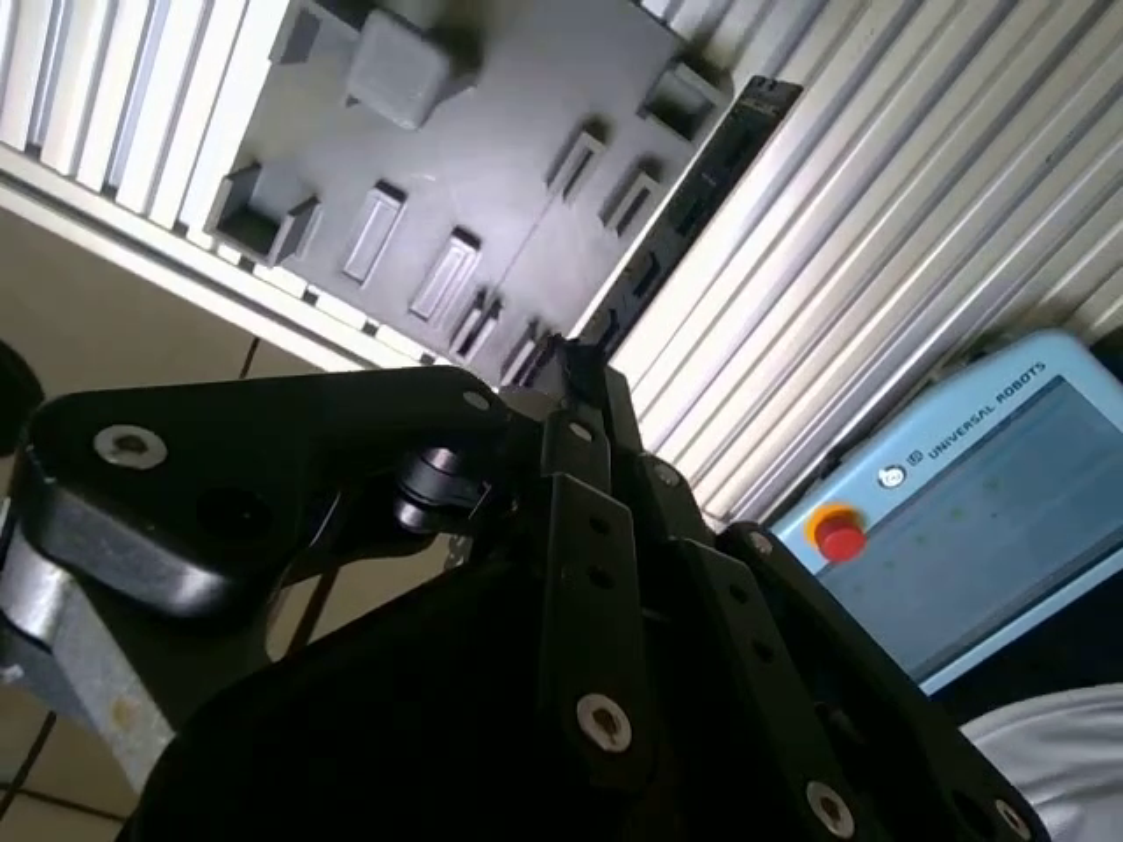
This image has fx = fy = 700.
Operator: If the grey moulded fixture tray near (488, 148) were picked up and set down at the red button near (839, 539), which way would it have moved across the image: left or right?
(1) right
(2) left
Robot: (1)
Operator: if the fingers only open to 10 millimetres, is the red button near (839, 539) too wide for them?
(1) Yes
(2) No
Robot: (1)
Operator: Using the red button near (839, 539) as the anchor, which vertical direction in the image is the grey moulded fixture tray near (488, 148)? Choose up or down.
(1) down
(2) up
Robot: (2)
